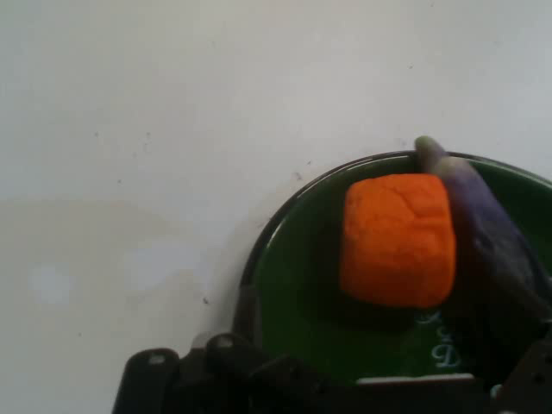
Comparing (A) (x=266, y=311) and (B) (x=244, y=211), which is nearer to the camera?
(A) (x=266, y=311)

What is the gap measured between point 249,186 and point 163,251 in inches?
2.51

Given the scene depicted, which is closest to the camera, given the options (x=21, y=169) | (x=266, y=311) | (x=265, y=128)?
(x=266, y=311)

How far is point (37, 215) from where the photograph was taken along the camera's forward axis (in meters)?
0.267

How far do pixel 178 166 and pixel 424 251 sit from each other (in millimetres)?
148

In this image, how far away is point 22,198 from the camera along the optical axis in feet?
0.891

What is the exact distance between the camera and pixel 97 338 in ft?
0.767

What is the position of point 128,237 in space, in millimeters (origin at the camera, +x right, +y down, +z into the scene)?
(-75, 16, 267)

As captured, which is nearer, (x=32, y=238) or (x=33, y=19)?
(x=32, y=238)

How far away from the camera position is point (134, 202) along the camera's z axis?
28.0cm

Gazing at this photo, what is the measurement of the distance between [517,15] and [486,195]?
28.6 cm

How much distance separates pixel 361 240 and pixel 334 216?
0.138ft

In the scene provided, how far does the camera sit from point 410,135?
343 millimetres

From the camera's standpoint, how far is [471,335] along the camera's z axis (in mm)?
250

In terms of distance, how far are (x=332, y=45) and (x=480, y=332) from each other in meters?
0.237

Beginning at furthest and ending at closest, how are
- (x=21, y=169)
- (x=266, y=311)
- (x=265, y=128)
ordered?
(x=265, y=128) → (x=21, y=169) → (x=266, y=311)

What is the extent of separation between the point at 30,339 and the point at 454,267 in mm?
189

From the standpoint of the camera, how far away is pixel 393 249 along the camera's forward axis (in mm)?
226

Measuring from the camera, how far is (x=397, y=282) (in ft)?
0.754

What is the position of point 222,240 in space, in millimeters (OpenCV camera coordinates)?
(-29, 18, 274)

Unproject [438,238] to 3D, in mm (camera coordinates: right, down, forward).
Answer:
(70, 14, 225)

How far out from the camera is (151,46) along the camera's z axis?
359mm

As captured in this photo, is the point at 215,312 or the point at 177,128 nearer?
the point at 215,312
